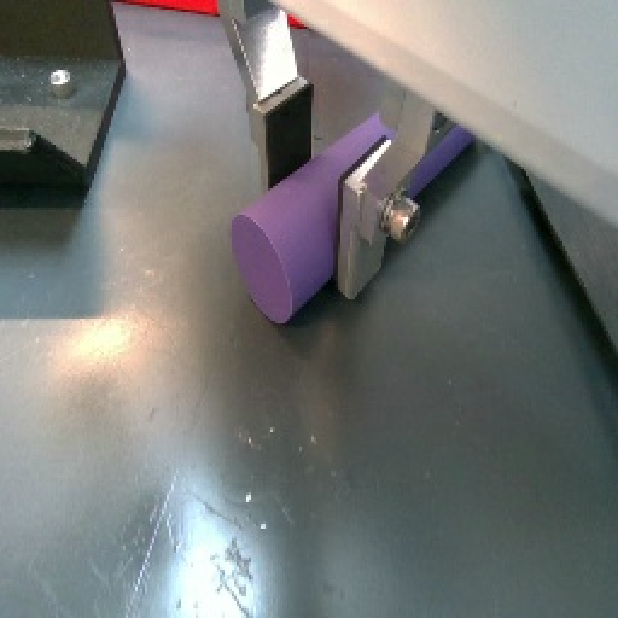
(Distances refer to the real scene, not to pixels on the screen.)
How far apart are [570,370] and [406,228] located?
81mm

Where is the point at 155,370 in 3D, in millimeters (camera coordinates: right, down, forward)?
(-50, 16, 128)

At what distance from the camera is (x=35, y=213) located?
0.158 meters

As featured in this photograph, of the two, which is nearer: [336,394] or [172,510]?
[172,510]

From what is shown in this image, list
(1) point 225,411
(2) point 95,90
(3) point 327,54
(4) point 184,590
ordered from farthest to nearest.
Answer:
(3) point 327,54 > (2) point 95,90 > (1) point 225,411 > (4) point 184,590

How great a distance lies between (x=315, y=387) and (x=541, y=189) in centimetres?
13.1

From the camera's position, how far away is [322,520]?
11.0 cm

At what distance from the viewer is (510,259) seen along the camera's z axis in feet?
0.539

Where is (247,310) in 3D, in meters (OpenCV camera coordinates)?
(-0.021, 0.000, 0.143)

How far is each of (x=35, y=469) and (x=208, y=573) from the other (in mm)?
58

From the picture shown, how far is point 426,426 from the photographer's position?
126 millimetres

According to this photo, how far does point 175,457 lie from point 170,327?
0.122 feet

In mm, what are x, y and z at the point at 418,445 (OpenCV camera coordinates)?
(38, 33, 122)

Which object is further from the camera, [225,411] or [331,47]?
[331,47]

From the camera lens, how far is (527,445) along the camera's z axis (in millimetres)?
125

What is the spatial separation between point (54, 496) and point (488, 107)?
0.427 ft

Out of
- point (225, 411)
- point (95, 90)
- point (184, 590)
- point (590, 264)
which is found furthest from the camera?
point (95, 90)

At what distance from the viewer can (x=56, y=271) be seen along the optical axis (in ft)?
0.473

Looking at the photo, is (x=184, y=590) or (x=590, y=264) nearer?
(x=184, y=590)

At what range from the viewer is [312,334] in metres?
0.140

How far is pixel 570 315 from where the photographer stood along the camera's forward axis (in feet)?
0.499

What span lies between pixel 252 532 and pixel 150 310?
0.071m

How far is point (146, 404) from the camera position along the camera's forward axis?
12.2 centimetres
